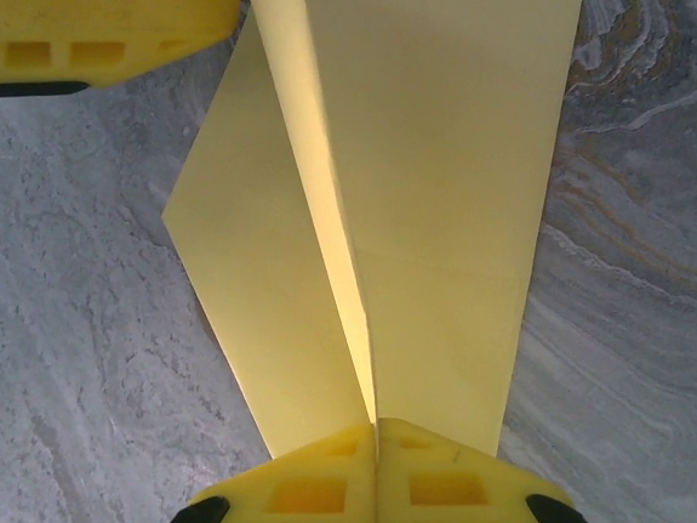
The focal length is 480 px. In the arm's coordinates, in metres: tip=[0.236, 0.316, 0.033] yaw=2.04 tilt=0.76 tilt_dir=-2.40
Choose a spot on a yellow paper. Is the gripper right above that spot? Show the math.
Yellow paper: pixel (238, 220)
Spot straight below the gripper: (395, 439)
Error right in the picture ≈ -0.042 m
Error up in the picture ≈ 0.058 m
Picture right, in the arm's axes = (cos(yaw), sin(yaw)) = (cos(2.04), sin(2.04)) = (-0.452, 0.892)
Picture up, in the arm's axes = (-sin(yaw), cos(yaw)) = (-0.892, -0.452)
Move = error right * picture right + error up * picture up = -0.042 * (-0.452, 0.892) + 0.058 * (-0.892, -0.452) = (-0.033, -0.064) m
Target = tip + move = (0.236, 0.316) + (-0.033, -0.064) = (0.203, 0.252) m
Distance to move = sqrt((-0.033)^2 + (-0.064)^2) = 0.072 m
Lined up (within 0.02 m)? 0.072 >= 0.02, so no
